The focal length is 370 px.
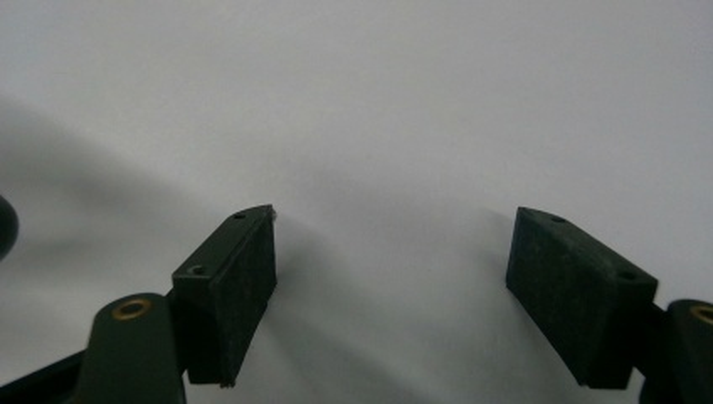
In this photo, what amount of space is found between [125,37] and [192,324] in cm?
15.4

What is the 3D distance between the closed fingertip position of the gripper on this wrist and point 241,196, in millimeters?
47

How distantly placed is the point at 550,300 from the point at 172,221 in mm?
106

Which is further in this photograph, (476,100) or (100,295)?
(476,100)

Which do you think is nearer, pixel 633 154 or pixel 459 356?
pixel 459 356

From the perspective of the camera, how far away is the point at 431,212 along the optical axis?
0.115m

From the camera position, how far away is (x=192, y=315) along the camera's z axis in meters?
0.061

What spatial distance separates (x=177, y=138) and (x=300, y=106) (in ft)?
0.150

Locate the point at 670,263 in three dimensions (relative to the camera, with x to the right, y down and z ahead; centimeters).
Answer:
(9.2, 1.8, 10.6)

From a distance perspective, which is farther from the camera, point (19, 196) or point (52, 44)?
point (52, 44)

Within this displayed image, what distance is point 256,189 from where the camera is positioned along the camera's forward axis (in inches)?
4.71

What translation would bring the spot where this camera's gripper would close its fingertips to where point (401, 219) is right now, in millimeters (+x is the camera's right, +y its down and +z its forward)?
(5, -1, 2)

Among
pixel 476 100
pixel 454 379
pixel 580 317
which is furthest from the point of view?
pixel 476 100

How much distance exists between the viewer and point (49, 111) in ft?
0.450

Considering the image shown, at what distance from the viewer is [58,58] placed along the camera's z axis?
0.153 m

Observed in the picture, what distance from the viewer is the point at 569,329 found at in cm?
6.9

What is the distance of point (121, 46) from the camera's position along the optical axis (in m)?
0.157

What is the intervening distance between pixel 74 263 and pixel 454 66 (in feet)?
0.492

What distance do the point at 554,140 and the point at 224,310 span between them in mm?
122

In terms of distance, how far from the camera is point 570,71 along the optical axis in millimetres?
148

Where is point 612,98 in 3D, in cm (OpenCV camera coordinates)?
(9.9, -4.0, 14.0)

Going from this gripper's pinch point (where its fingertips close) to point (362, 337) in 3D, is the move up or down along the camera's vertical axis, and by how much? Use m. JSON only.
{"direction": "down", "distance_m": 0.029}

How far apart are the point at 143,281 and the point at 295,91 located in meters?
0.085

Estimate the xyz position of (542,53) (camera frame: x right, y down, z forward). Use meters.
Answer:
(0.079, -0.063, 0.154)

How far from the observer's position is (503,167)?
124 mm

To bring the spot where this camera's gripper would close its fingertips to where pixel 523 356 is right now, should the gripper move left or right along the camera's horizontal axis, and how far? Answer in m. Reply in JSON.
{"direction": "right", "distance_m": 0.034}

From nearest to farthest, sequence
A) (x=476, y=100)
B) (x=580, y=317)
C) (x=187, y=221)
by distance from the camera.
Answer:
(x=580, y=317)
(x=187, y=221)
(x=476, y=100)
